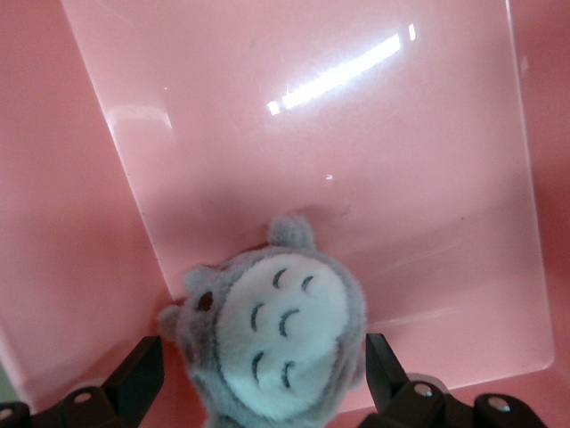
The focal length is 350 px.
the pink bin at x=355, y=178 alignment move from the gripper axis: Right by 5.0 cm; up by 7.6 cm.
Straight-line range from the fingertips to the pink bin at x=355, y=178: 9.9 cm.
